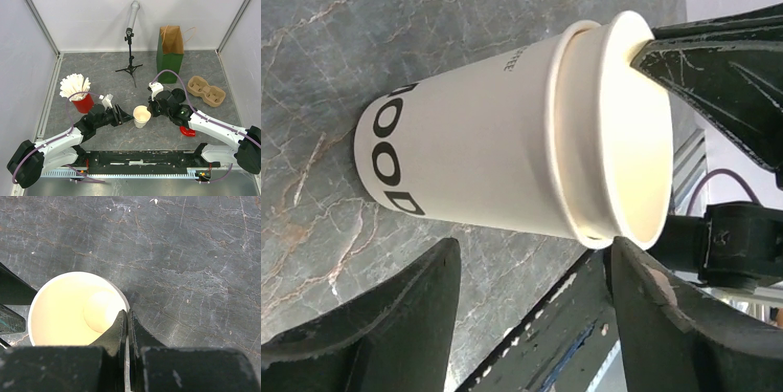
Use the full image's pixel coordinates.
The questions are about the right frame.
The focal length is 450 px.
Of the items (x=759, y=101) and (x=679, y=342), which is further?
(x=759, y=101)

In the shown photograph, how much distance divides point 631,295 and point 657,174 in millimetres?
85

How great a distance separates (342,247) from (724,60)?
18.5cm

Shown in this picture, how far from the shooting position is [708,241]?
0.454 meters

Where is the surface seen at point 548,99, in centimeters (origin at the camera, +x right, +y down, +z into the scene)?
(0.8, -2.9, 13.8)

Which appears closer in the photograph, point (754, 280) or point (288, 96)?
point (288, 96)

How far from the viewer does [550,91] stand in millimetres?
138

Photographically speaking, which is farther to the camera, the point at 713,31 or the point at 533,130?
the point at 713,31

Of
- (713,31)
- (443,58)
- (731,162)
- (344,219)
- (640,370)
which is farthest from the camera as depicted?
(731,162)

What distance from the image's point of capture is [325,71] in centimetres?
20.4

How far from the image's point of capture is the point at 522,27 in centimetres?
32.0

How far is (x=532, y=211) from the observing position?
0.154 m

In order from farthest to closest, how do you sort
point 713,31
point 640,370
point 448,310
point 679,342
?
point 713,31, point 448,310, point 640,370, point 679,342

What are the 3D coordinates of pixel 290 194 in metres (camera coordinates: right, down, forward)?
(-0.097, -0.001, 0.194)

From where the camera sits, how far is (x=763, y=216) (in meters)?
0.424

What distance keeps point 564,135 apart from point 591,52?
28 mm

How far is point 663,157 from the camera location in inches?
7.44

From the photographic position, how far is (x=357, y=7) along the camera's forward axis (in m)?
0.215

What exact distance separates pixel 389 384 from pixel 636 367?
0.194ft

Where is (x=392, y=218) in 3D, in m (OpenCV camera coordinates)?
(-0.067, 0.012, 0.237)

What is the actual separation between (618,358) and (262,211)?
1.307 feet

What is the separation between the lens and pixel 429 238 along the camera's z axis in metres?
0.259
